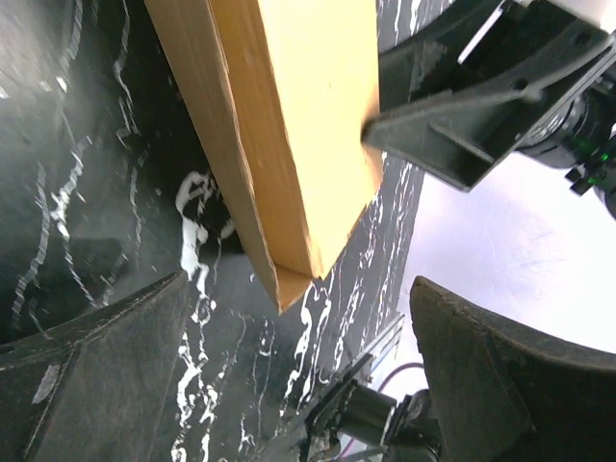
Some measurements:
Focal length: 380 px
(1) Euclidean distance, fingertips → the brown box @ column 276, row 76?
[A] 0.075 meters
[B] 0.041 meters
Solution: [A]
